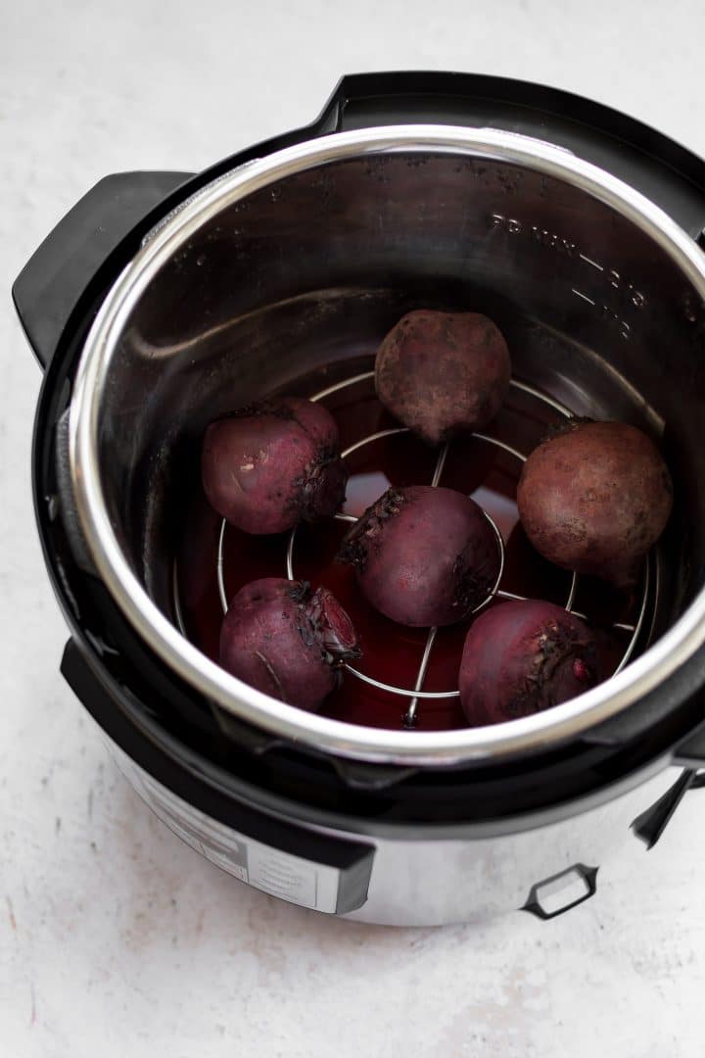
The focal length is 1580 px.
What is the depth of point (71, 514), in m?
0.562
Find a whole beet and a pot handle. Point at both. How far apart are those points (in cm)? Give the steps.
Whole beet: at (595, 499), depth ≈ 63.2 cm
Pot handle: at (82, 253), depth ≈ 62.7 cm
Gap across the image ≈ 22.6 cm
Depth gap = 63.2 − 62.7 = 0.5 cm
Total distance = √(gap across the image² + depth gap²) = √(22.6² + 0.5²) = 22.6 cm
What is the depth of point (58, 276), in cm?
62.0
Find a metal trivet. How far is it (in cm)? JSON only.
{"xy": [495, 592], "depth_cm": 66.9}
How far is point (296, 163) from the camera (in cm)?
62.2
